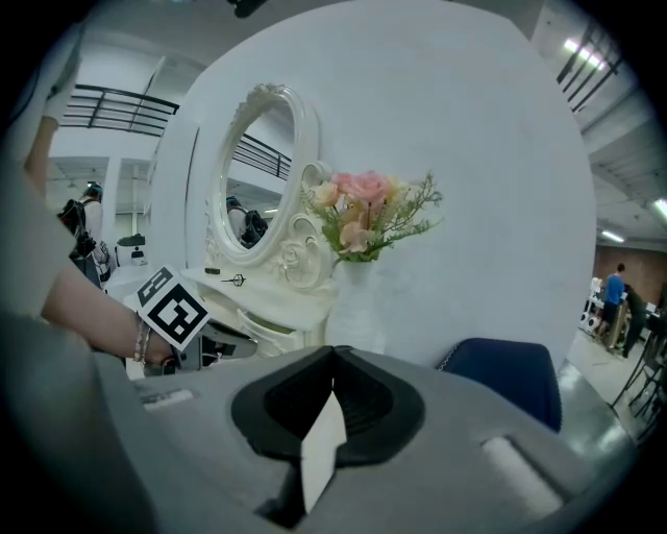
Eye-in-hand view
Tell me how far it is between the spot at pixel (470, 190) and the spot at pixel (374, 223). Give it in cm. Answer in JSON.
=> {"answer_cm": 24.5}
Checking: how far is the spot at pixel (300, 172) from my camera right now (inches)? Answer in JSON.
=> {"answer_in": 13.8}
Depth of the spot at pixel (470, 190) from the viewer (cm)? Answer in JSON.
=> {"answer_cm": 24.1}
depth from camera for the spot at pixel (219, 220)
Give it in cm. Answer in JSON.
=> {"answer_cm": 57.5}
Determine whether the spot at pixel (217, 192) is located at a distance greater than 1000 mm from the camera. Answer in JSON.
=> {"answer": false}
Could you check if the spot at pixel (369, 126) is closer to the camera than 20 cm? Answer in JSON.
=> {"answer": false}
